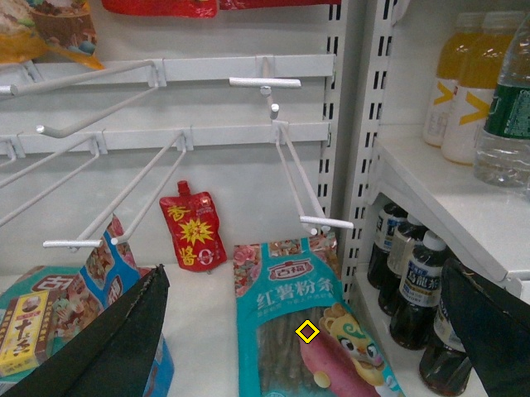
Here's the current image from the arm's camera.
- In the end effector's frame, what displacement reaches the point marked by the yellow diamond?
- 4.0cm to the right, 30.5cm down, 22.9cm forward
